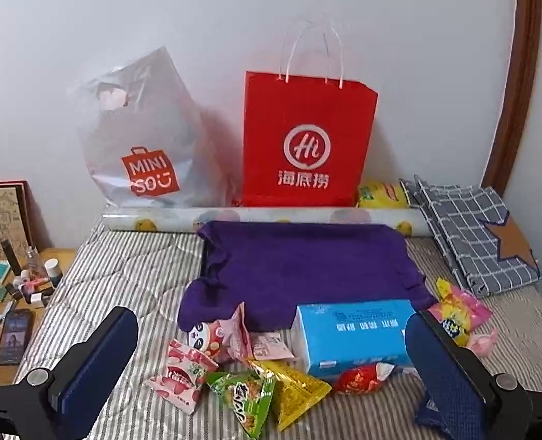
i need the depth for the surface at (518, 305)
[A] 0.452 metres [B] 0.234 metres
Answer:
A
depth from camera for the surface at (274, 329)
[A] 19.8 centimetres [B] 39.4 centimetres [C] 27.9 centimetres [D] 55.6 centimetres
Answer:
B
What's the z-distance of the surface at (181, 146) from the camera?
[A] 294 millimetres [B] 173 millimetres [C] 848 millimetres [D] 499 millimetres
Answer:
D
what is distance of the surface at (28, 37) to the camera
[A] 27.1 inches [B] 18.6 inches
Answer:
B
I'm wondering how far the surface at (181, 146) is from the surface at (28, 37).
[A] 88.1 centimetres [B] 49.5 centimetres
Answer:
B
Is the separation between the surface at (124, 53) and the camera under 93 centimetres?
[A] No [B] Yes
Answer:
B
